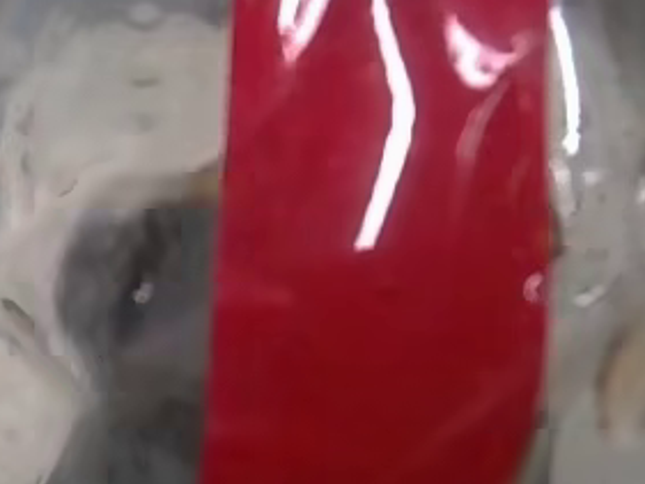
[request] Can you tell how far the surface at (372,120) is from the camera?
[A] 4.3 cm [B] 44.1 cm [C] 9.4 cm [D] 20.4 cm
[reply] C
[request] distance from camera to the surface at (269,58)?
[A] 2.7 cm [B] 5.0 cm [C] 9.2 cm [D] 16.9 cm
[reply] C
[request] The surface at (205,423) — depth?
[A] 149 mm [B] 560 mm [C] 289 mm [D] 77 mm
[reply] D
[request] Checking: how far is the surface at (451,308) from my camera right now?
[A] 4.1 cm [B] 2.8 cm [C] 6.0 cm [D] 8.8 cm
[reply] D
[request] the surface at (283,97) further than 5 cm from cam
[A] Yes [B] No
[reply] A
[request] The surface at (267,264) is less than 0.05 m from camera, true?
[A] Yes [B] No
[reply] B
